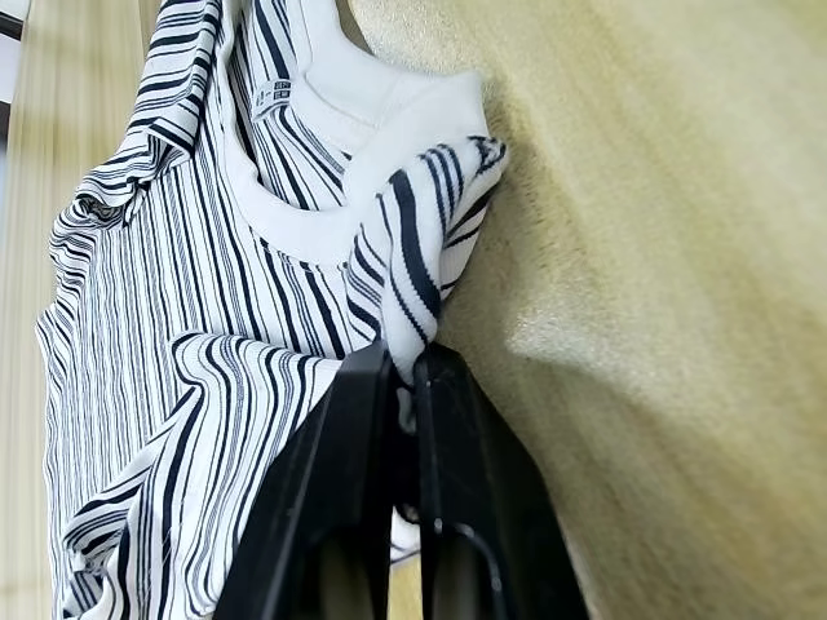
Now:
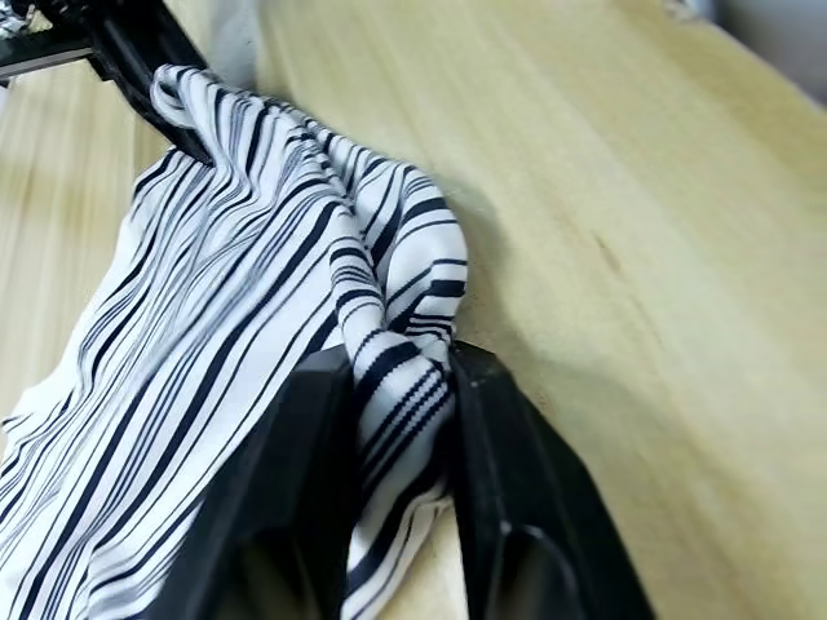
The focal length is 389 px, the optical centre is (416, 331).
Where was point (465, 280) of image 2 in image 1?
moved
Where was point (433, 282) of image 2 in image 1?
moved
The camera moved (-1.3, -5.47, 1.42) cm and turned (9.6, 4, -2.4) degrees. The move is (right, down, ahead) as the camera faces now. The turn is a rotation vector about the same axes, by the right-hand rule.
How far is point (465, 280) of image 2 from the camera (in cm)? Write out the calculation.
Match in image 1: it moved, so can't triangulate
Depth by eye ≈ 9.7 cm
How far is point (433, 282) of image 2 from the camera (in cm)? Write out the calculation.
Match in image 1: it moved, so can't triangulate
Depth by eye ≈ 9.7 cm
